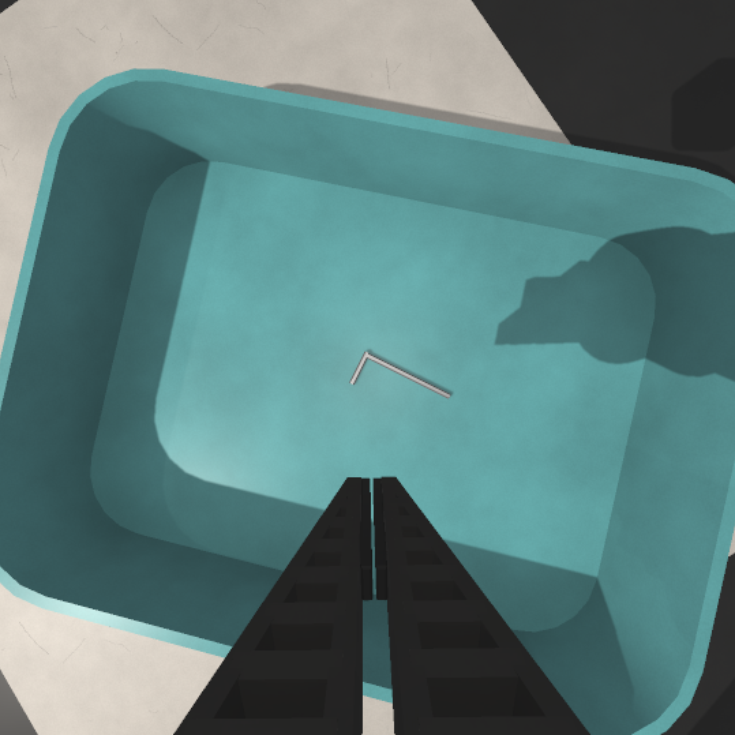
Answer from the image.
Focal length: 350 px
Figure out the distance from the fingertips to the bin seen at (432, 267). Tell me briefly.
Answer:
About 0.134 metres.
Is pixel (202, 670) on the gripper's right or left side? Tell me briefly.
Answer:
Left, that's it.
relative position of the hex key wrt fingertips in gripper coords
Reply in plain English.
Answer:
0.016 metres right, 0.005 metres up and 0.094 metres forward, relative to the hand.
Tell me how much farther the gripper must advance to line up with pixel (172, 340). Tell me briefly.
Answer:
Close to 0.107 metres.
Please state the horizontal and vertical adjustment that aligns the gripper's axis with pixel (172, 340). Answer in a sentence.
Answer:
Slide 0.112 metres left and 0.019 metres up.
